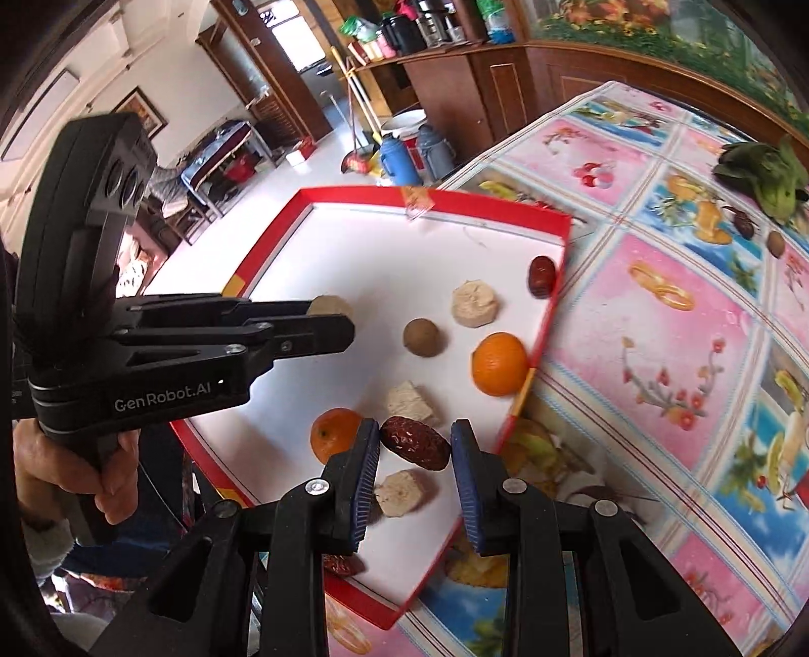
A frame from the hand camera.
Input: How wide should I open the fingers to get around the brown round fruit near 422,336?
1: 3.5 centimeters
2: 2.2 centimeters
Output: 2
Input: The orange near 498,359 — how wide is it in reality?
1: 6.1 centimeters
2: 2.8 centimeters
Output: 2
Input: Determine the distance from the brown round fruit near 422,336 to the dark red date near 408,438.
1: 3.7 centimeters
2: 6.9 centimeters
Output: 2
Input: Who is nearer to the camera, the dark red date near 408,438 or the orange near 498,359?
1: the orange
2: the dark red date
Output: 2
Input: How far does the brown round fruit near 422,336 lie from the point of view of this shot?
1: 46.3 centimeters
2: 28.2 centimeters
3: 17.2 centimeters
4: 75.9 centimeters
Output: 3
